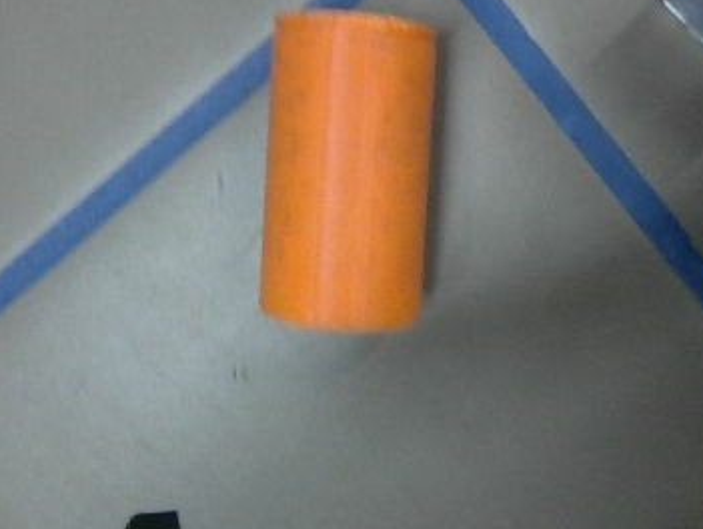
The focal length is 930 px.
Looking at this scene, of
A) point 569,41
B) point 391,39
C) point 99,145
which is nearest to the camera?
point 391,39

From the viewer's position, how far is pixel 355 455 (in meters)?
0.297

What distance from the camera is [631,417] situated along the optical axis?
0.283 metres

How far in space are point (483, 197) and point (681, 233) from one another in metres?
0.060

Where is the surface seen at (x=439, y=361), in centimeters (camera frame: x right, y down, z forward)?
(2.7, 3.0, 28.9)

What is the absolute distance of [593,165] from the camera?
0.900 feet

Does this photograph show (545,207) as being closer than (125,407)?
Yes

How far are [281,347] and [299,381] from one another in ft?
0.040

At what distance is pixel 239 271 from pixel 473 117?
3.44 inches

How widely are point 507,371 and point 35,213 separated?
157 mm

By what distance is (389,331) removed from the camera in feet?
0.951

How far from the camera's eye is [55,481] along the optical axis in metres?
0.311

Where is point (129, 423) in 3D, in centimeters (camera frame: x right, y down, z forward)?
(-7.1, 5.1, 30.5)

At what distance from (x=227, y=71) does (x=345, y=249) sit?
0.076 m

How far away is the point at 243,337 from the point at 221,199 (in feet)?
0.145

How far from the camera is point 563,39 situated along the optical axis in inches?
10.67

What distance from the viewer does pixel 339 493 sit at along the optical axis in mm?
299

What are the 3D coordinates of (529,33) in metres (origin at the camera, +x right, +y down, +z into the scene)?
(0.053, -0.069, 0.272)

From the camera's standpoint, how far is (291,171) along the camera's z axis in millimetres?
251

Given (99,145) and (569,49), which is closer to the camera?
(569,49)

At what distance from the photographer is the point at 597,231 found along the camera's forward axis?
10.92 inches

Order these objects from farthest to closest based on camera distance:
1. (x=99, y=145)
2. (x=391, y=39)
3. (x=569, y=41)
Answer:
(x=99, y=145) > (x=569, y=41) > (x=391, y=39)

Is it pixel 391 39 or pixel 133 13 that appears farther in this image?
pixel 133 13
